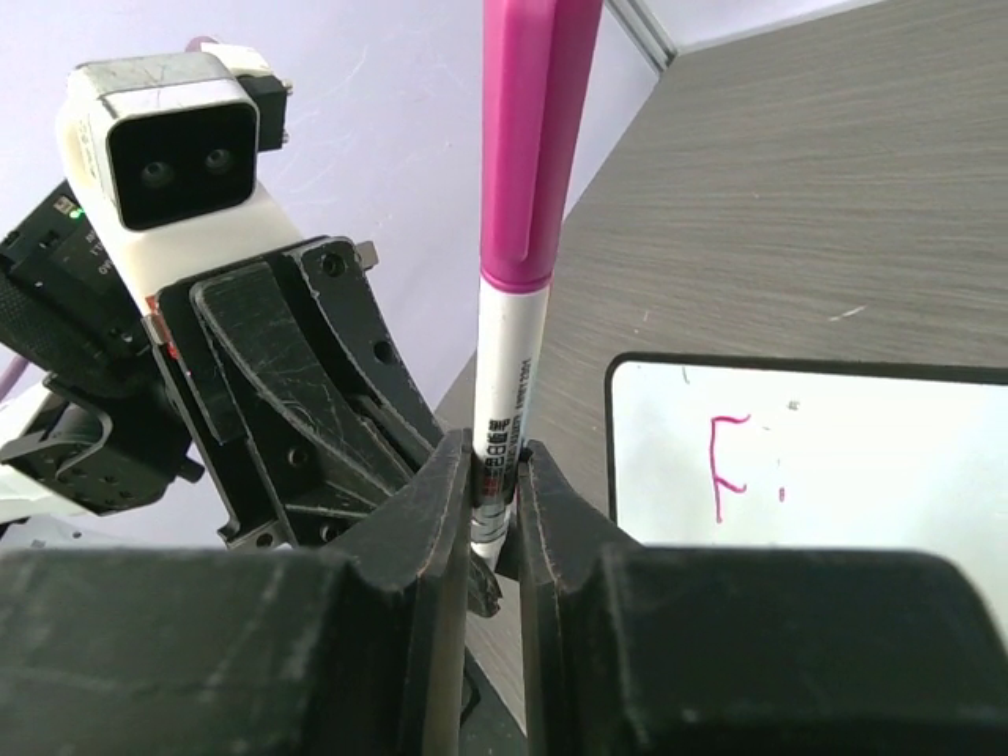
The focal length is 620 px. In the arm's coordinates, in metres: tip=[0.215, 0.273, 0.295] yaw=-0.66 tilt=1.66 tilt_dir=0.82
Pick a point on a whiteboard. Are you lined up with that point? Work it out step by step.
Whiteboard: at (726, 455)
Going straight down, the gripper lands at: (910, 733)
Error right in the picture ≈ 0.003 m
Error up in the picture ≈ 0.089 m
Picture right, in the arm's axes = (cos(yaw), sin(yaw)) = (cos(-0.66), sin(-0.66)) = (0.790, -0.613)
Picture up, in the arm's axes = (-sin(yaw), cos(yaw)) = (0.613, 0.790)
Move = error right × picture right + error up × picture up = 0.003 × (0.790, -0.613) + 0.089 × (0.613, 0.790) = (0.057, 0.068) m
Goal = tip + move = (0.215, 0.273) + (0.057, 0.068) = (0.272, 0.341) m
Distance to move = √(0.057² + 0.068²) = 0.089 m
Lined up (within 0.02 m)? 0.089 ≥ 0.02, so no
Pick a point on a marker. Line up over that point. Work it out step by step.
Marker: at (537, 40)
Going straight down, the gripper lands at: (910, 733)
Error right in the picture ≈ 0.073 m (measured in the arm's xy plane; from this camera angle, the point appears left of the landing spot)
Error up in the picture ≈ -0.037 m (measured in the arm's xy plane; from this camera angle, the point appears above the landing spot)
Picture right, in the arm's axes = (cos(yaw), sin(yaw)) = (cos(-0.66), sin(-0.66)) = (0.790, -0.613)
Picture up, in the arm's axes = (-sin(yaw), cos(yaw)) = (0.613, 0.790)
Move = error right × picture right + error up × picture up = 0.073 × (0.790, -0.613) + (-0.037) × (0.613, 0.790) = (0.035, -0.074) m
Goal = tip + move = (0.215, 0.273) + (0.035, -0.074) = (0.250, 0.199) m
Distance to move = √(0.035² + (-0.074)²) = 0.082 m
Lined up to begin with (within 0.02 m)? 0.082 ≥ 0.02, so no
